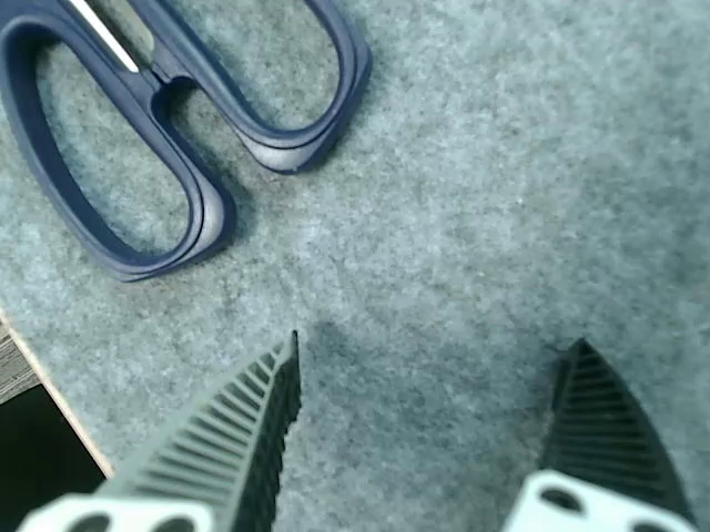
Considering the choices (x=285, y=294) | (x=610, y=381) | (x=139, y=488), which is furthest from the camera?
(x=285, y=294)

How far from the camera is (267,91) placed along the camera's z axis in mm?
113

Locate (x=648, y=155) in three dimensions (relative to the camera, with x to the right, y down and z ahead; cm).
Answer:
(6.2, -2.3, 10.6)

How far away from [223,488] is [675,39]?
12.0cm

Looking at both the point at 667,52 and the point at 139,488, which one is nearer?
the point at 139,488

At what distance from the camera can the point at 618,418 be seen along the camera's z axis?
0.09m

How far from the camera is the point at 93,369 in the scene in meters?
0.13

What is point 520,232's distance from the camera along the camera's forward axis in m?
0.11

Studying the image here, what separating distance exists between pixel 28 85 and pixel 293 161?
0.218 ft

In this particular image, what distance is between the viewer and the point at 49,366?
0.13m

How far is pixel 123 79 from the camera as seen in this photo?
0.355 feet

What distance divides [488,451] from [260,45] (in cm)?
10.8

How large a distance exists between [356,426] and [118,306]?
0.218ft

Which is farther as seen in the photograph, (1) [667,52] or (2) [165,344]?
(2) [165,344]

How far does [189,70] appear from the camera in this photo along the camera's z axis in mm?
107

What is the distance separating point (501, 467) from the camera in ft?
0.39

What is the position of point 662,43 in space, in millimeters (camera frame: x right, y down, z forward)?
(63, -46, 103)

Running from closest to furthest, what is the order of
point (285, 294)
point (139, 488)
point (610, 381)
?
point (139, 488)
point (610, 381)
point (285, 294)

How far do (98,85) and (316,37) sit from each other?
53 mm

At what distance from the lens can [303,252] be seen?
0.12 meters

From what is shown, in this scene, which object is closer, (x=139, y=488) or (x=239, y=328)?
(x=139, y=488)

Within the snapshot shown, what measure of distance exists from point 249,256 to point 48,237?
0.169 ft

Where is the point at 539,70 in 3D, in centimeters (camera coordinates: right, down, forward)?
(3.9, -4.1, 10.6)
